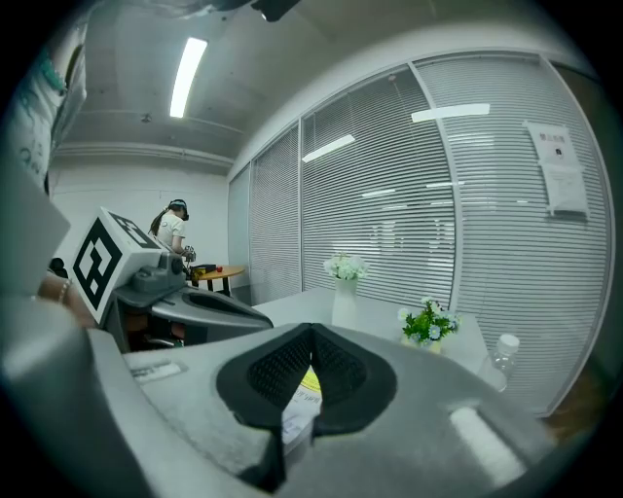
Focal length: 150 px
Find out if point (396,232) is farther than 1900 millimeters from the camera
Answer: Nope.
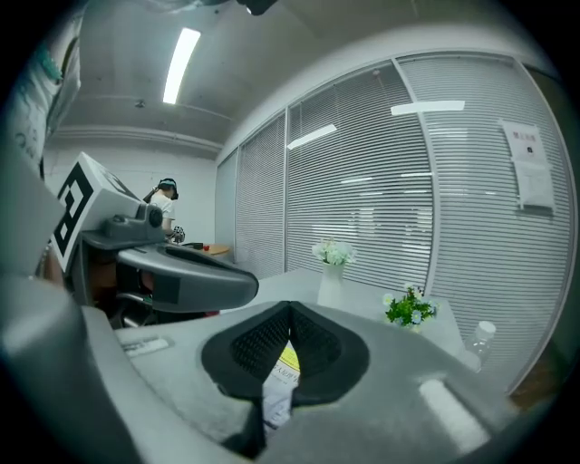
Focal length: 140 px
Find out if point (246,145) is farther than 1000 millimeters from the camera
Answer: Yep.
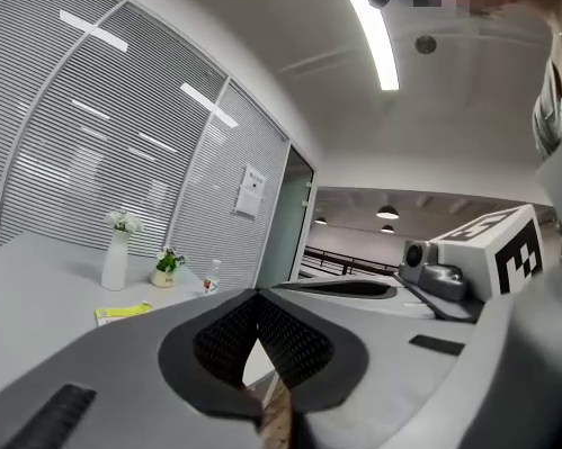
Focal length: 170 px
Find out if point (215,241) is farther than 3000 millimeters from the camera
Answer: Nope.
